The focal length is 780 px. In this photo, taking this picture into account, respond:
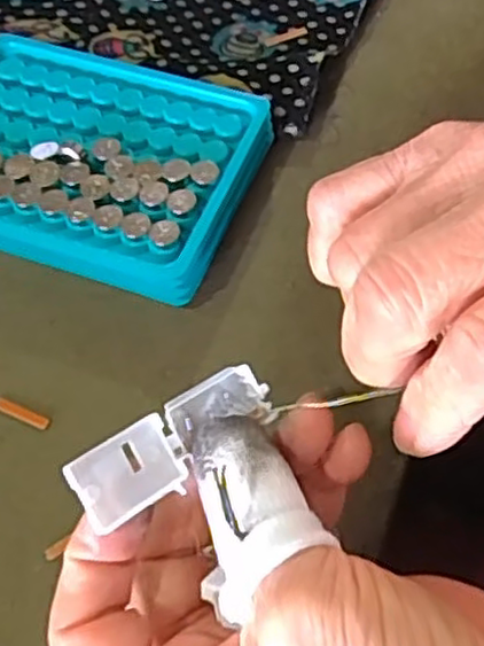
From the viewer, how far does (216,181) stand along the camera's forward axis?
30.8cm

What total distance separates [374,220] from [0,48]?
239mm

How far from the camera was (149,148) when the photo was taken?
32.3cm

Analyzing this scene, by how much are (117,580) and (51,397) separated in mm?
102

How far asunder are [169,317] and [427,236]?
15.3 cm

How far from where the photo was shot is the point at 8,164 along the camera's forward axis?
317mm

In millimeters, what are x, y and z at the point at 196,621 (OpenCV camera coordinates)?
(-11, 77, 216)

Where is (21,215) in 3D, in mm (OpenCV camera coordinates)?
(-83, -43, 311)

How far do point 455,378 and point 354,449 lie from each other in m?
0.06

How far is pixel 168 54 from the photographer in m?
0.37

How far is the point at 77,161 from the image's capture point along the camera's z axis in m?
0.32

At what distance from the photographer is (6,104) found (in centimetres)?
34.2

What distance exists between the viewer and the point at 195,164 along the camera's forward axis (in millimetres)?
308

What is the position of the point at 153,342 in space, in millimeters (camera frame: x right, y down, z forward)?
(-32, 6, 303)

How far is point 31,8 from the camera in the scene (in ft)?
1.29

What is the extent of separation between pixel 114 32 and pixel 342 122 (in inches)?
4.79

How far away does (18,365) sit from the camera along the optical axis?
30.3cm
